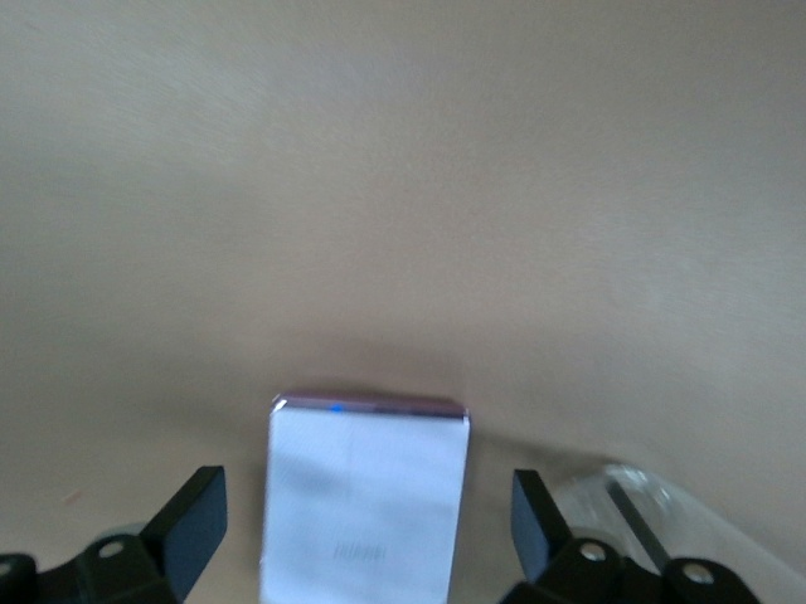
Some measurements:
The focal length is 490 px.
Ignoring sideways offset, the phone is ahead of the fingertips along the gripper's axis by 18 mm.
